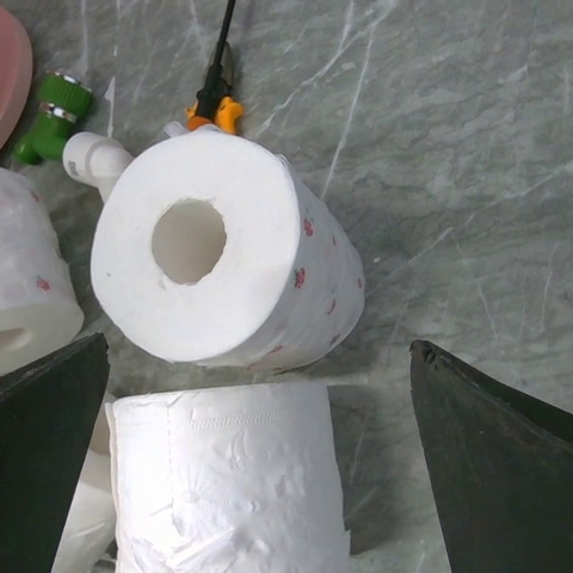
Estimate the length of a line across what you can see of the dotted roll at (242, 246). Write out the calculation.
True size ≈ 10.5 cm
Edge pixels: (130, 339), (309, 191)
Size in pixels = √((309 - 130)² + (339 - 191)²) = 232 px
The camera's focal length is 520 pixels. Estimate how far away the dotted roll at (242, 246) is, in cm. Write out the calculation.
Distance = focal length · true size / size in pixels = 520 · 10.5 / 232 = 23.5 cm
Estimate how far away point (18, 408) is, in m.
0.099
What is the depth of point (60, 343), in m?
0.392
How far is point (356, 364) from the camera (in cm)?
31.0
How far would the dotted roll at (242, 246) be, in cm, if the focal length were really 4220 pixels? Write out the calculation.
Distance = focal length · true size / size in pixels = 4220 · 10.5 / 232 = 191.0 cm
